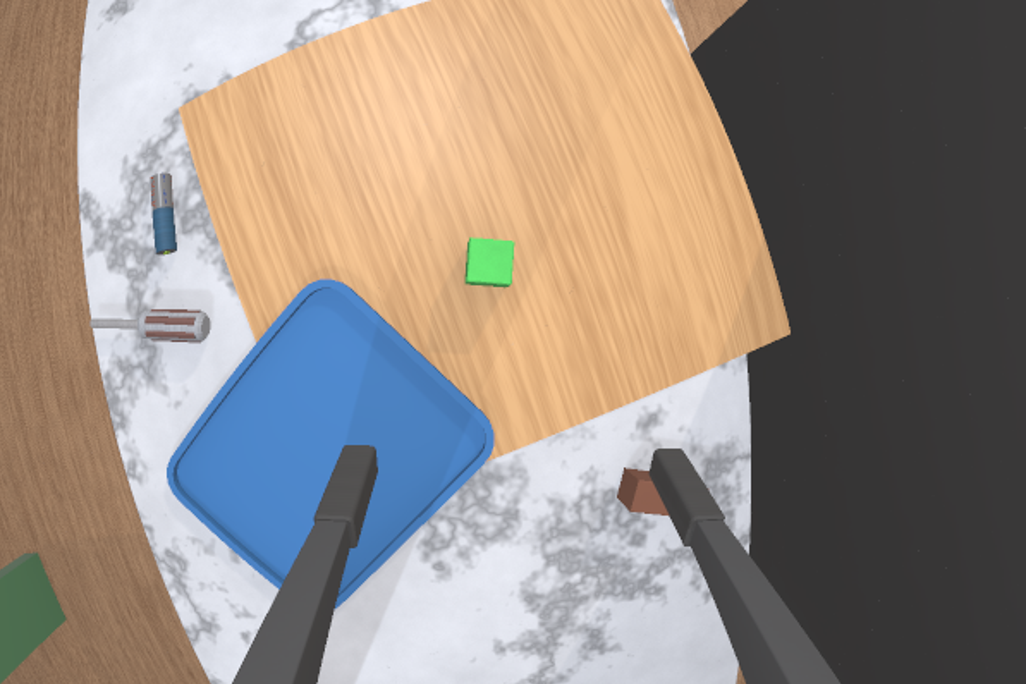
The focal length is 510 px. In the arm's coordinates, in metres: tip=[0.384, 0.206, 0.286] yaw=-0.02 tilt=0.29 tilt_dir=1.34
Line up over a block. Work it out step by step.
Block: at (488, 262)
Where the gripper would land: (461, 357)
Offset right in the image ~ 0.017 m
Offset up in the image ~ 0.068 m
Image right, in the arm's axes = (cos(yaw), sin(yaw)) = (cos(-0.02), sin(-0.02)) = (1.000, -0.020)
Image up, in the arm's axes = (-sin(yaw), cos(yaw)) = (0.020, 1.000)
Move = offset right * image right + offset up * image up = 0.017 * (1.000, -0.020) + 0.068 * (0.020, 1.000) = (0.018, 0.068) m
Target = tip + move = (0.384, 0.206) + (0.018, 0.068) = (0.402, 0.274) m
Length of the move = sqrt(0.018**2 + 0.068**2) = 0.070 m
Already lined up (within 0.02 m)? 0.070 >= 0.02, so no
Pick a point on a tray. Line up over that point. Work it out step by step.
Tray: at (305, 423)
Where the gripper would land: (461, 357)
Offset right in the image ~ -0.119 m
Offset up in the image ~ -0.050 m
Image right, in the arm's axes = (cos(yaw), sin(yaw)) = (cos(-0.02), sin(-0.02)) = (1.000, -0.020)
Image up, in the arm's axes = (-sin(yaw), cos(yaw)) = (0.020, 1.000)
Move = offset right * image right + offset up * image up = -0.119 * (1.000, -0.020) + (-0.050) * (0.020, 1.000) = (-0.120, -0.048) m
Target = tip + move = (0.384, 0.206) + (-0.120, -0.048) = (0.264, 0.158) m
Length of the move = sqrt((-0.120)**2 + (-0.048)**2) = 0.129 m
Already lined up (within 0.02 m)? 0.129 >= 0.02, so no
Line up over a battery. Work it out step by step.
Battery: at (164, 213)
Where the gripper would land: (461, 357)
Offset right in the image ~ -0.235 m
Offset up in the image ~ 0.117 m
Image right, in the arm's axes = (cos(yaw), sin(yaw)) = (cos(-0.02), sin(-0.02)) = (1.000, -0.020)
Image up, in the arm's axes = (-sin(yaw), cos(yaw)) = (0.020, 1.000)
Move = offset right * image right + offset up * image up = -0.235 * (1.000, -0.020) + 0.117 * (0.020, 1.000) = (-0.233, 0.122) m
Target = tip + move = (0.384, 0.206) + (-0.233, 0.122) = (0.151, 0.328) m
Length of the move = sqrt((-0.233)**2 + 0.122**2) = 0.263 m
Already lined up (within 0.02 m)? 0.263 >= 0.02, so no
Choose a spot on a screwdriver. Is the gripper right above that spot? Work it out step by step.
Screwdriver: at (164, 325)
Where the gripper would land: (461, 357)
Offset right in the image ~ -0.229 m
Offset up in the image ~ 0.028 m
Image right, in the arm's axes = (cos(yaw), sin(yaw)) = (cos(-0.02), sin(-0.02)) = (1.000, -0.020)
Image up, in the arm's axes = (-sin(yaw), cos(yaw)) = (0.020, 1.000)
Move = offset right * image right + offset up * image up = -0.229 * (1.000, -0.020) + 0.028 * (0.020, 1.000) = (-0.228, 0.033) m
Target = tip + move = (0.384, 0.206) + (-0.228, 0.033) = (0.156, 0.239) m
Length of the move = sqrt((-0.228)**2 + 0.033**2) = 0.230 m
Lined up (within 0.02 m)? 0.230 >= 0.02, so no
